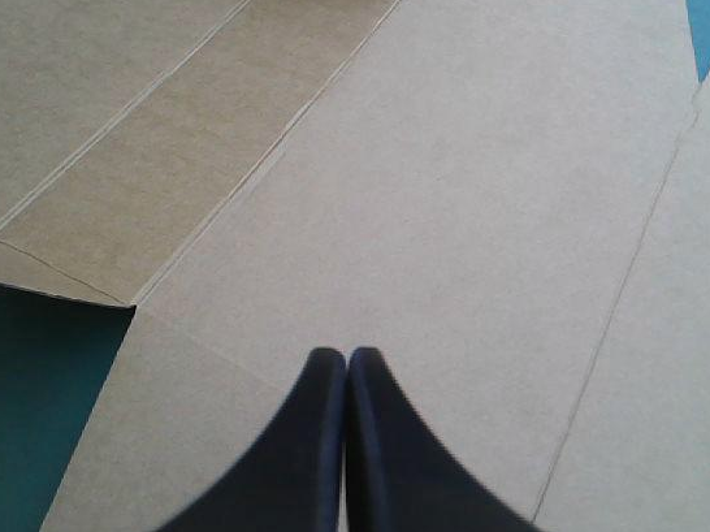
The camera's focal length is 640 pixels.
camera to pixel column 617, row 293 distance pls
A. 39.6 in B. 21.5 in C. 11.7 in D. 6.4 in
C. 11.7 in

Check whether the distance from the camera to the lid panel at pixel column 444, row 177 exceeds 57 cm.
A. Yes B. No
B. No

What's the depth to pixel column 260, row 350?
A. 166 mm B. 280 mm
B. 280 mm

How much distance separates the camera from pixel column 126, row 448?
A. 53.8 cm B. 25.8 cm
B. 25.8 cm

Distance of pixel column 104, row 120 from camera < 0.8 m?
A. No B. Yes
B. Yes

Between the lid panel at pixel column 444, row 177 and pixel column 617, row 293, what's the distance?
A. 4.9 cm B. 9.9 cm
B. 9.9 cm

